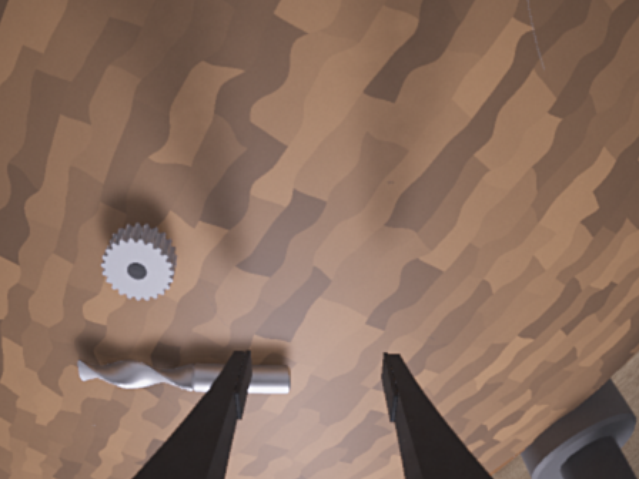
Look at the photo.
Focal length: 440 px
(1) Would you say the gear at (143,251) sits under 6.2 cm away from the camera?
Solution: no
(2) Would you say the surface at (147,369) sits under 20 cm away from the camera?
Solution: yes
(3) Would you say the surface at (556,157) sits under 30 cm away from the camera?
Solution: yes
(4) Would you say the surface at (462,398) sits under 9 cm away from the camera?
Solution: no
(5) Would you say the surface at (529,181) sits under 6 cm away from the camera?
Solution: no
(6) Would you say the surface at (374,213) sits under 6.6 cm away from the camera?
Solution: no
